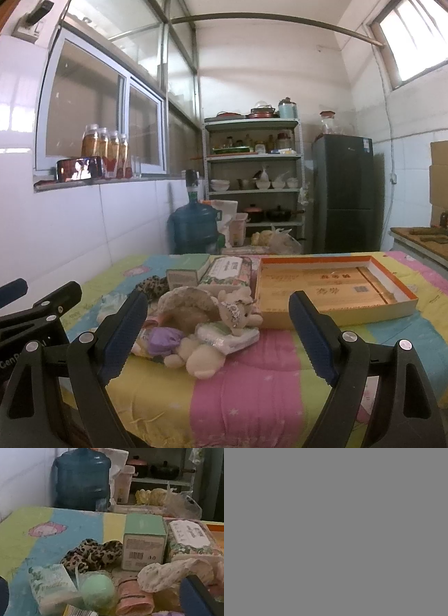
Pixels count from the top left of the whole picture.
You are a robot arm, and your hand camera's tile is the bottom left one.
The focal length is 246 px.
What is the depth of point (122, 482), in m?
1.594
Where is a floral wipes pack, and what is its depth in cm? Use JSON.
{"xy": [193, 543], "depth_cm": 34.6}
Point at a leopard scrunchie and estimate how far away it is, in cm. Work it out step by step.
Pixel: (92, 551)
Opposite edges: (63, 556), (122, 556)
Apparent size = 122 - 63 = 59 px
Real size ≈ 9.5 cm
Distance from the camera = focal length * real size / apparent size = 246 * 9.5 / 59 = 39.6 cm
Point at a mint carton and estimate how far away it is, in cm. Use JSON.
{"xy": [144, 543], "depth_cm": 36.1}
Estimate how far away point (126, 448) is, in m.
2.270
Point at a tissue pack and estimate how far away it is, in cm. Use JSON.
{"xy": [54, 585], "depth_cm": 29.3}
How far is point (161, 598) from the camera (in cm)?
26.9
